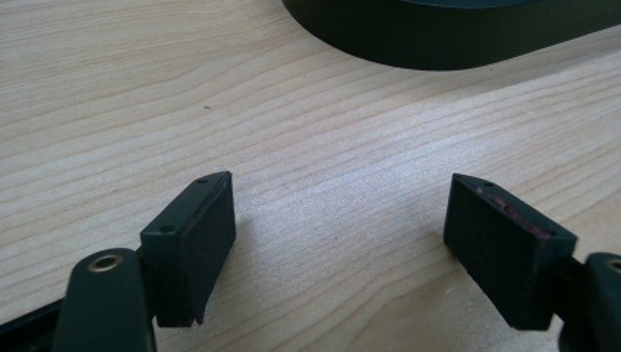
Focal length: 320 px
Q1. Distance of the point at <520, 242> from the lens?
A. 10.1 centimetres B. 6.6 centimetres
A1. B. 6.6 centimetres

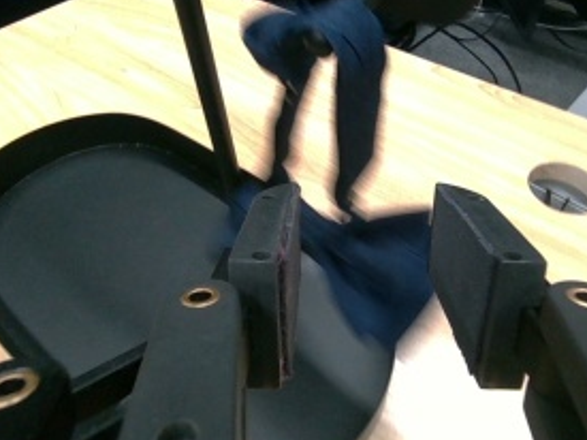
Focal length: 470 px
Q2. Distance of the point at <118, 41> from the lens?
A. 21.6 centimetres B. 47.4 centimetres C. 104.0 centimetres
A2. B. 47.4 centimetres

